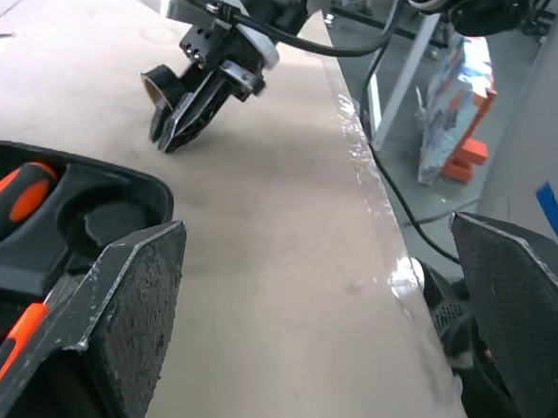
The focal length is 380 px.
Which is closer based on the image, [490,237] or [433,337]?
[490,237]

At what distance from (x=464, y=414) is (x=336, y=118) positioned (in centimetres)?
27.7

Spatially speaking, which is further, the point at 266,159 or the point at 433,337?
the point at 266,159

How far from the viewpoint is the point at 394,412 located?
18.1 centimetres

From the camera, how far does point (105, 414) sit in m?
0.06

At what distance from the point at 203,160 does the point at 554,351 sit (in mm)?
261

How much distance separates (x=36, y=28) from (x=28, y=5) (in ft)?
0.20

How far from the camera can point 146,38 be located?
411 millimetres

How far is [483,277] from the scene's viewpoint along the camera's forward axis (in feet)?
0.28

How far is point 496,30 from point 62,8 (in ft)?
1.45

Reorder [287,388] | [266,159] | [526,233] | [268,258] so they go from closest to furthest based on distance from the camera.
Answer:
1. [526,233]
2. [287,388]
3. [268,258]
4. [266,159]

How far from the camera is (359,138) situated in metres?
0.36

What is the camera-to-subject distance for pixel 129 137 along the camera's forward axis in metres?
0.29

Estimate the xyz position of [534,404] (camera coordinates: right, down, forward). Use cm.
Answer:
(4.6, 3.5, 6.5)

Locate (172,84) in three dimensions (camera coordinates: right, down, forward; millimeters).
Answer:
(-78, -92, 277)

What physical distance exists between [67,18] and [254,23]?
284mm

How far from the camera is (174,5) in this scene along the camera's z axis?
0.764 feet

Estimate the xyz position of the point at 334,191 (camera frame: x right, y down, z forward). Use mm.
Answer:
(43, -14, 295)

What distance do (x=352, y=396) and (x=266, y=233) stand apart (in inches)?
4.37

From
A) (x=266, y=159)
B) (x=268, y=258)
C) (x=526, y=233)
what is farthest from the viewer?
(x=266, y=159)

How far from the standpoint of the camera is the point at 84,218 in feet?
0.69

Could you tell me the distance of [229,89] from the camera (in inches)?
10.95

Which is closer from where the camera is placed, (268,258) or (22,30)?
(268,258)
